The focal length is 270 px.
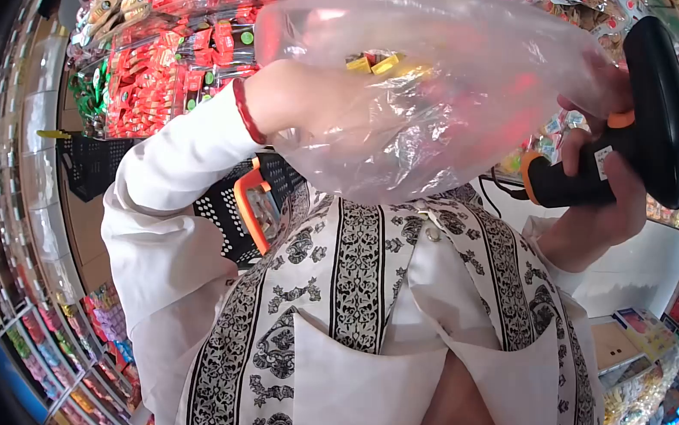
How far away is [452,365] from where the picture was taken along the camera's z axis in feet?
0.46

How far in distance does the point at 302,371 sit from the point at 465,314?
0.12m

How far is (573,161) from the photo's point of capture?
114 mm

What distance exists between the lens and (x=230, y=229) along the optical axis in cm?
113.7

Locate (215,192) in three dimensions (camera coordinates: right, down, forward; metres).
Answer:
(-0.568, -0.088, 1.115)

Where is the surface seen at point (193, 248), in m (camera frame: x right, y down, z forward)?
(-0.123, 0.030, 0.196)

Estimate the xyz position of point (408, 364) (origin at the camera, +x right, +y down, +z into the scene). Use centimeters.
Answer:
(3.7, 8.8, 13.1)

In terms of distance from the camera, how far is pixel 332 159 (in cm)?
18.5

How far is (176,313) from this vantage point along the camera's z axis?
0.16 m

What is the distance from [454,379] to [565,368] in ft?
0.36

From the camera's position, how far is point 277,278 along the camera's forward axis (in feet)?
0.63

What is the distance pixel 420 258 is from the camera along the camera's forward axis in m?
0.19

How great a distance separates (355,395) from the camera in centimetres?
12.3

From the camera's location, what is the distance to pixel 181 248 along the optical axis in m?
0.18

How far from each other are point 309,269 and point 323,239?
26 millimetres
